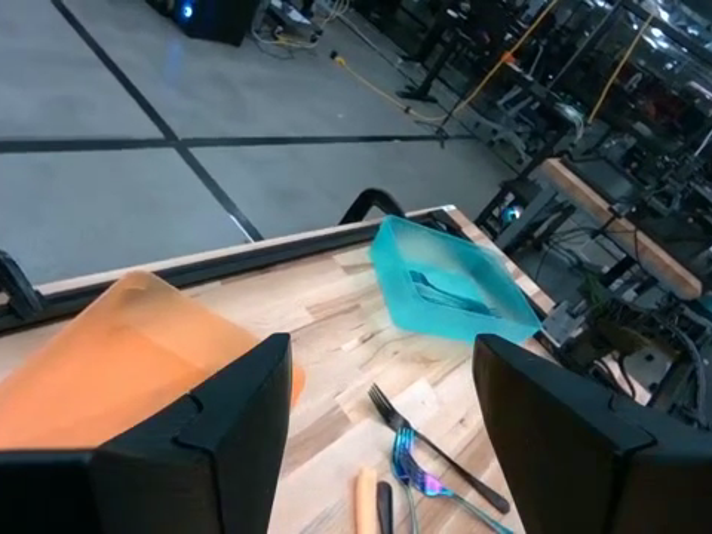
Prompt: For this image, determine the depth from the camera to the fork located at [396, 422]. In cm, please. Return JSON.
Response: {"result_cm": 52.9}

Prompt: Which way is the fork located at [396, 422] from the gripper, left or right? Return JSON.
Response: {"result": "right"}

